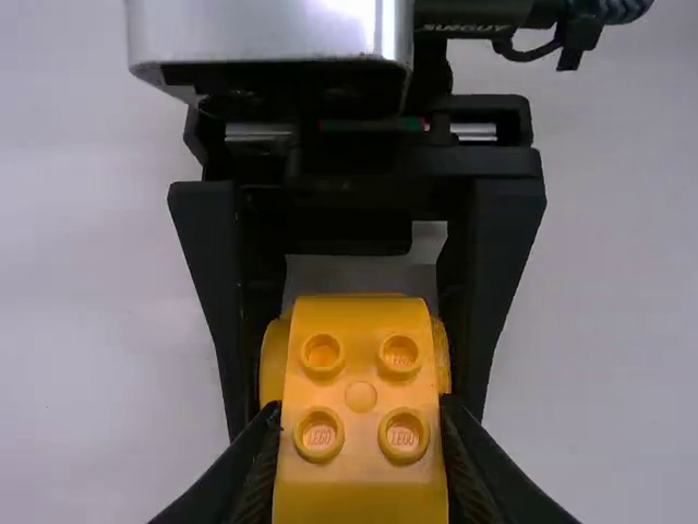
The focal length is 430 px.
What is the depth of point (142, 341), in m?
0.162
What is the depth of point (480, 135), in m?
0.121
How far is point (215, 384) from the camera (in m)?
0.151
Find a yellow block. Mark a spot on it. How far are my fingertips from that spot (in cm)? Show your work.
Where the fingertips would meet: pixel (360, 420), depth ≈ 9.5 cm
Yellow block: pixel (357, 373), depth ≈ 9.0 cm
Ahead = object depth − fingertip depth = 9.0 − 9.5 = -0.5 cm
Right of the fingertips ≈ -0.1 cm
Down from the fingertips ≈ -1.2 cm
Total distance = √(ahead² + right² + down²) = √((-0.5)² + (-0.1)² + (-1.2)²) = 1.3 cm
